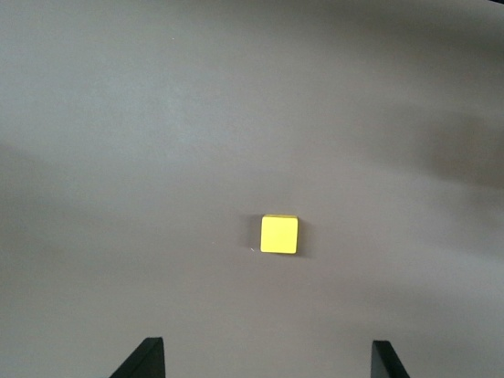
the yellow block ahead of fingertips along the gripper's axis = 31 centimeters
